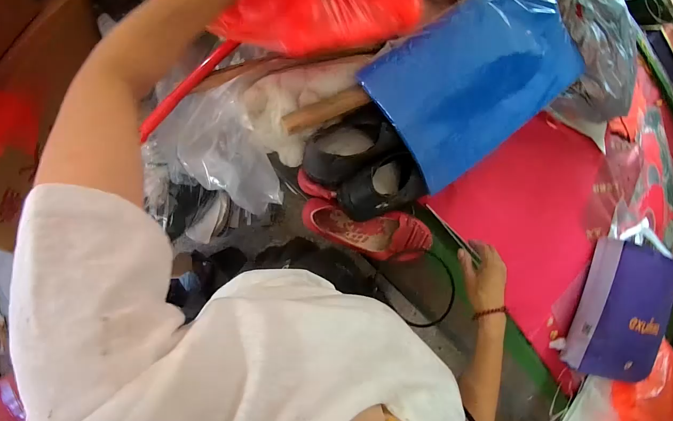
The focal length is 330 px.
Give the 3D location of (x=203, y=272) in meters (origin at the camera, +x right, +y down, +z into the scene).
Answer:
(-0.415, 0.194, 0.959)

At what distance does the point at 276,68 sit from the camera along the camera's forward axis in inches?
18.95

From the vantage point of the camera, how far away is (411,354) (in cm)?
26.7

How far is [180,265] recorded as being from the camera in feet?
3.373

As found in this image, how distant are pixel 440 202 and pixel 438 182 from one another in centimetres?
13.6

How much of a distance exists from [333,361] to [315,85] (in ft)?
1.308

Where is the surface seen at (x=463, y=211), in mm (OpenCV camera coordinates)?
(269, 1, 661)

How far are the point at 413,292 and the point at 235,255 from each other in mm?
676

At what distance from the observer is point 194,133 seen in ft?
1.602

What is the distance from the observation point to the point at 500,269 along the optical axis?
445 mm

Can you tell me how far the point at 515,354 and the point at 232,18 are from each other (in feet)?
2.764

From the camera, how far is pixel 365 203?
1.720 ft

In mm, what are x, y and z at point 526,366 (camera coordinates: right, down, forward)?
(479, 375, 647)

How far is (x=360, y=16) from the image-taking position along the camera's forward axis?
0.354 meters

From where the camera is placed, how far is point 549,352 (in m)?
0.673

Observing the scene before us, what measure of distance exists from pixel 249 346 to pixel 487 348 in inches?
14.96

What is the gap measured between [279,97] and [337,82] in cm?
9.6

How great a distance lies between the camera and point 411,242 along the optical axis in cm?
55.7
